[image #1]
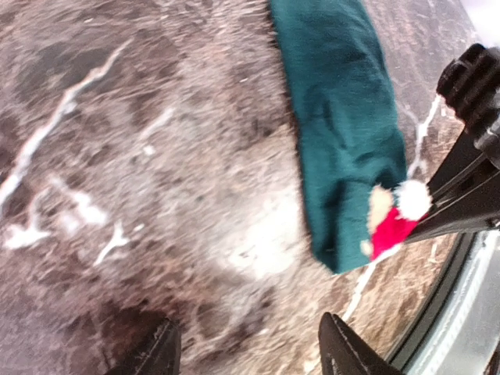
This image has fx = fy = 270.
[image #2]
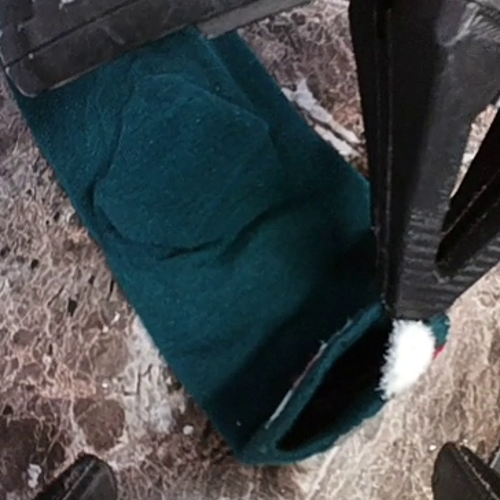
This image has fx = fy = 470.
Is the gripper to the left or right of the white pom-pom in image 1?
Left

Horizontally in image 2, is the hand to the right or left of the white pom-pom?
Left

